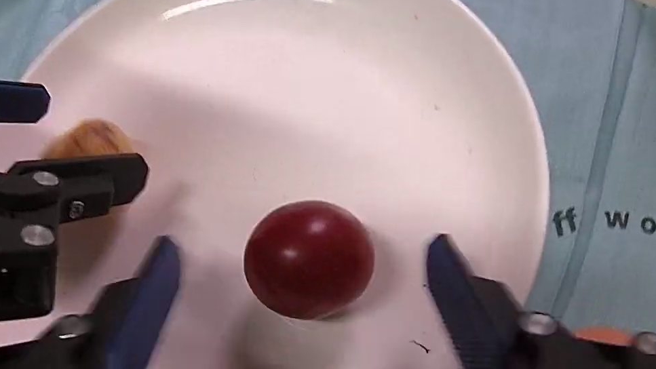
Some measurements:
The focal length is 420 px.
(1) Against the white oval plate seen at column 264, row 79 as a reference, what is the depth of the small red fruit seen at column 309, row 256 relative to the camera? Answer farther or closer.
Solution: Closer.
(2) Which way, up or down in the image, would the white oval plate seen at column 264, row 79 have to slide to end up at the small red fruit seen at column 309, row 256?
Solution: Down.
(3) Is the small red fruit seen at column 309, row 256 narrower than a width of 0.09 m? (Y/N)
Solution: Y.
